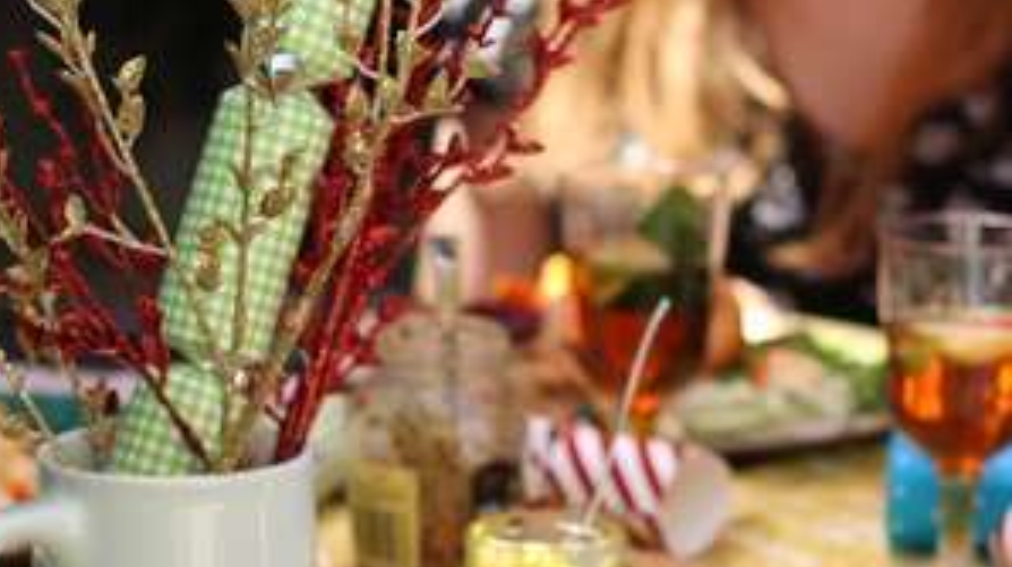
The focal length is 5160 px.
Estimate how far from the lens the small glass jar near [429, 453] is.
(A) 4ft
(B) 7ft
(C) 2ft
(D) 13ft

(B)

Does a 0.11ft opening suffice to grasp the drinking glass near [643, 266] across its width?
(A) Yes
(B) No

(B)

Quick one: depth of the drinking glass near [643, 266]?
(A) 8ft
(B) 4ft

(A)

